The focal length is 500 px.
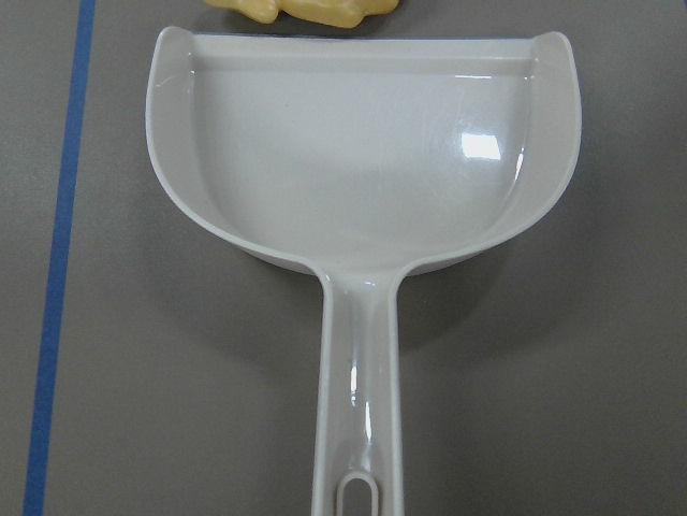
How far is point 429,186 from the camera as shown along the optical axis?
11.24 inches

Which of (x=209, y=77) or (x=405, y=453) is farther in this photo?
(x=209, y=77)

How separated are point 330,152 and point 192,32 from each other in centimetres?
12.0

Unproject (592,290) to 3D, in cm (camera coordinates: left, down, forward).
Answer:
(-13.5, 1.6, 27.1)

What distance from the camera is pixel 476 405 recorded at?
256 mm

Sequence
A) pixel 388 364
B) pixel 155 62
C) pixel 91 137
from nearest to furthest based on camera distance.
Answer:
pixel 388 364, pixel 155 62, pixel 91 137

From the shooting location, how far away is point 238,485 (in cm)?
24.6

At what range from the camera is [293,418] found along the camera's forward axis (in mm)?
254

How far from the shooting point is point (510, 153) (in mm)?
291

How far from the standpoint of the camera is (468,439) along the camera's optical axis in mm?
252

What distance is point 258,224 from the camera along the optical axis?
0.280 metres

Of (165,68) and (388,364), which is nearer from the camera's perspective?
(388,364)

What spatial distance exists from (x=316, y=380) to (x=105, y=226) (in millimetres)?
146

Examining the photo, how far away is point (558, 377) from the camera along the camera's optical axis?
259 mm

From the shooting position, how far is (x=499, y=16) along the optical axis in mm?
316

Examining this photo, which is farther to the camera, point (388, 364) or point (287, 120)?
point (287, 120)

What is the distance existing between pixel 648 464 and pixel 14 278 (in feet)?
1.137

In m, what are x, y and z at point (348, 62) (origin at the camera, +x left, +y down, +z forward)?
(-0.003, -0.121, 0.305)

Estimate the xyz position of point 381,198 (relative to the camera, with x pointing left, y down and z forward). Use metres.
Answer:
(-0.021, -0.036, 0.284)

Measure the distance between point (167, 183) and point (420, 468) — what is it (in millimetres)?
185

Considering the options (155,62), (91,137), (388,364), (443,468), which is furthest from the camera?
(91,137)

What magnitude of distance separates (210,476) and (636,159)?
292 millimetres

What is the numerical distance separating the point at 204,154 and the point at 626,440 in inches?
10.75
